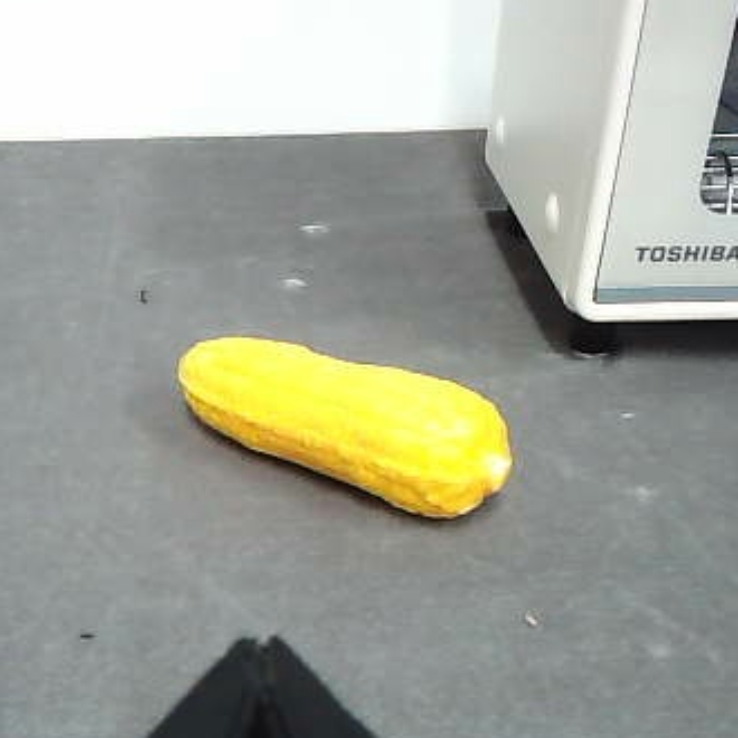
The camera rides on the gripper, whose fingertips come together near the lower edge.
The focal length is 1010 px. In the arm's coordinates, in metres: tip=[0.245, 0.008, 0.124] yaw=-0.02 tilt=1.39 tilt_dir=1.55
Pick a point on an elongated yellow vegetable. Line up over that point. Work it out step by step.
Elongated yellow vegetable: at (347, 423)
Spot straight below the gripper: below the picture
Error right in the picture ≈ 0.029 m
Error up in the picture ≈ 0.209 m
Picture right, in the arm's axes = (cos(yaw), sin(yaw)) = (cos(-0.02), sin(-0.02)) = (1.000, -0.020)
Picture up, in the arm's axes = (-sin(yaw), cos(yaw)) = (0.020, 1.000)
Move = error right × picture right + error up × picture up = 0.029 × (1.000, -0.020) + 0.209 × (0.020, 1.000) = (0.033, 0.208) m
New position = tip + move = (0.245, 0.008) + (0.033, 0.208) = (0.278, 0.216) m
Distance to move = √(0.033² + 0.208²) = 0.211 m
Lined up to begin with (within 0.02 m)? 0.211 ≥ 0.02, so no
